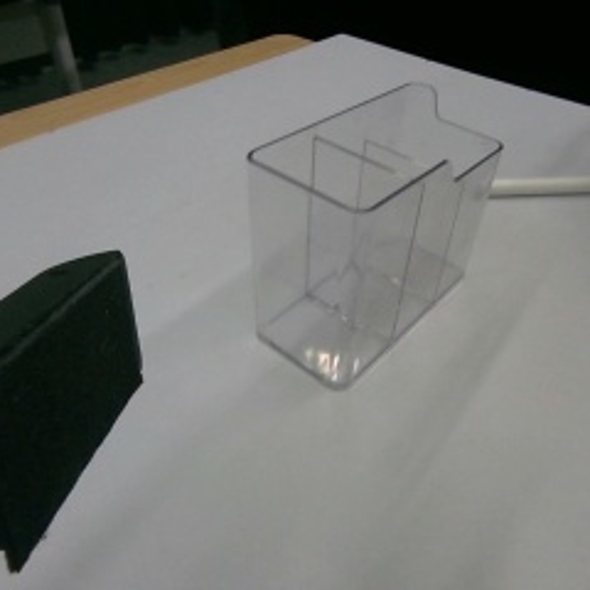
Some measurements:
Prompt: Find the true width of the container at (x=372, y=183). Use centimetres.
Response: I'd put it at 14.7 centimetres.

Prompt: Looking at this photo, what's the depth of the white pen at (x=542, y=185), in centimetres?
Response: 40.4 centimetres from the camera.

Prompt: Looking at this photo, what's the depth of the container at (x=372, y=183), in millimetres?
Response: Looks like 251 millimetres.

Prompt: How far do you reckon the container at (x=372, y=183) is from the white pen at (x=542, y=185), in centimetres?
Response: 20.7 centimetres or so.

